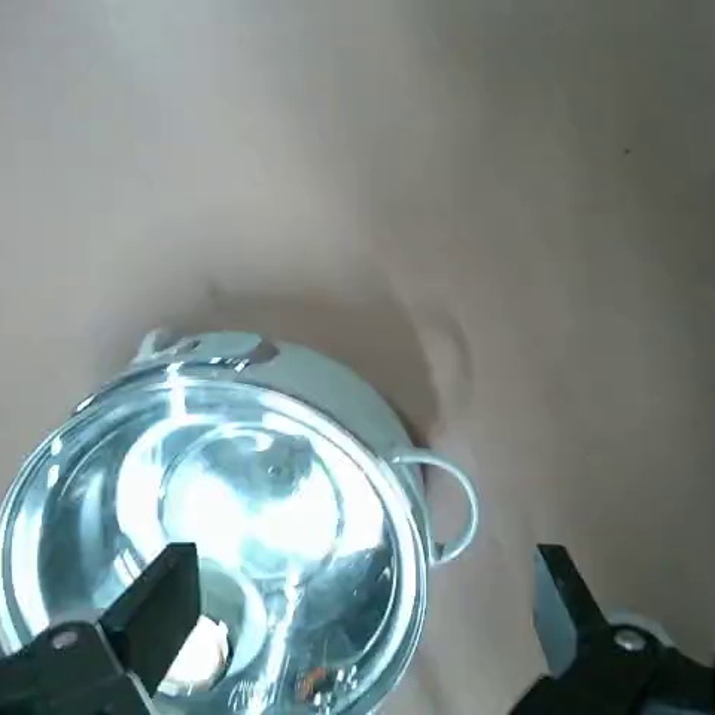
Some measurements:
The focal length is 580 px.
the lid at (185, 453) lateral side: left
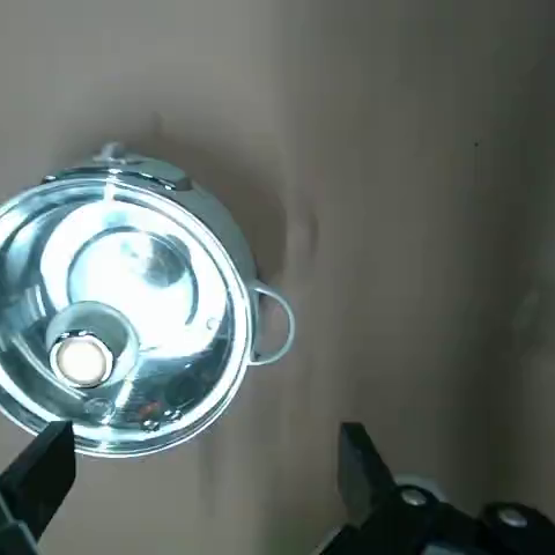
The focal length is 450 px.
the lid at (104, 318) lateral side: left
